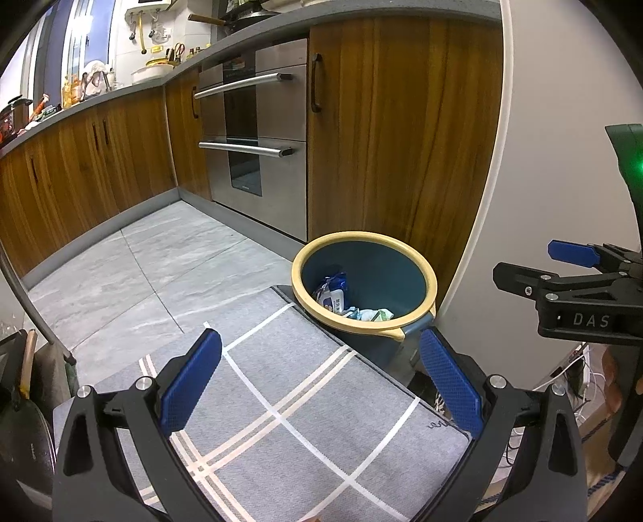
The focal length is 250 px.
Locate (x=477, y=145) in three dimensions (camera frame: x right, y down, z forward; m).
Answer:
(0.281, -0.208, 0.333)

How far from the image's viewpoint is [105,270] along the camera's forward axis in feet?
2.665

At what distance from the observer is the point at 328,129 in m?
0.519

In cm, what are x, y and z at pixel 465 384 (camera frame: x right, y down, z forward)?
(5.2, 4.2, 6.8)

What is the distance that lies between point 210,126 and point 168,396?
1.022 m

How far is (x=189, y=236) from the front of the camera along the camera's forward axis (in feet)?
3.353

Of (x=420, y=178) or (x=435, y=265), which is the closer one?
(x=420, y=178)

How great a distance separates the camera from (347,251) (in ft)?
1.767

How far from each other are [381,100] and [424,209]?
240mm

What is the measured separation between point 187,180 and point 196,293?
2.517 ft

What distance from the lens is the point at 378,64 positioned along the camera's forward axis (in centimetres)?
36.1

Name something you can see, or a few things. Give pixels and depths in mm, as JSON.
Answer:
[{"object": "steel oven", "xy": [257, 141], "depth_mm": 685}]

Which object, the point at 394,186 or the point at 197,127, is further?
the point at 197,127

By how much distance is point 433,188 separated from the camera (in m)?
0.434

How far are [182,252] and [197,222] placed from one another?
0.267 meters

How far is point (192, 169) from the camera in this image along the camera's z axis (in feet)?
3.512

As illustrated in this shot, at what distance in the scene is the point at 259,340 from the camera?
1.138 ft

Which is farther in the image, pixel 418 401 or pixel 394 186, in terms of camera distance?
pixel 394 186
